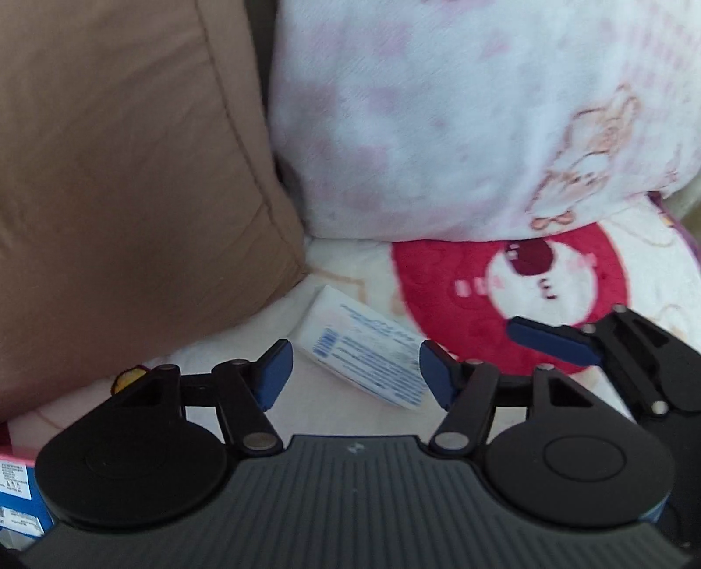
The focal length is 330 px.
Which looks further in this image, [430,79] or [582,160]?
[582,160]

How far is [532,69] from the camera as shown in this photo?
0.364ft

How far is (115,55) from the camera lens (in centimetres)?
5.5

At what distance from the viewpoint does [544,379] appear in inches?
3.08

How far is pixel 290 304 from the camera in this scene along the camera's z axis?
20.1cm

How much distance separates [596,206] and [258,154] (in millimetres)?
283

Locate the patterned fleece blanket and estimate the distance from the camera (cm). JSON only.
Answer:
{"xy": [351, 420], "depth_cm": 17.3}

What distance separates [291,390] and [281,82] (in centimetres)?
16.0

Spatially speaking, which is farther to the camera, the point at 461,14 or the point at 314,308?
the point at 314,308

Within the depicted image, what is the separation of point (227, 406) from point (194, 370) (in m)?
0.128

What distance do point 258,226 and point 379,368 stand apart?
0.096 meters

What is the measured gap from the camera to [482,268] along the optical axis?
21.8cm

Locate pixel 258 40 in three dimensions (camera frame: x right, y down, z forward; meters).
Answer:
(-0.040, -0.096, 0.108)

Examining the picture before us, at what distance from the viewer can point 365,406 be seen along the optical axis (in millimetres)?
177

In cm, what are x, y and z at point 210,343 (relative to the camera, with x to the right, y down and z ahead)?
(-8.8, 4.5, 18.6)

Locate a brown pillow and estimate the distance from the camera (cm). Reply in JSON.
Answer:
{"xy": [123, 175], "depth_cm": 8.0}

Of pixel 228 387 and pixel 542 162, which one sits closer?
pixel 228 387

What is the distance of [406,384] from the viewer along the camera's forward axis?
0.548 feet

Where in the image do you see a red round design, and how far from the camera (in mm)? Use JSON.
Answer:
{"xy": [513, 285], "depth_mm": 215}

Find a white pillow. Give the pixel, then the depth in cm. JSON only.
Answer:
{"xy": [460, 123], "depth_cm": 13.1}

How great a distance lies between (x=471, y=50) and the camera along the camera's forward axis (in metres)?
0.102
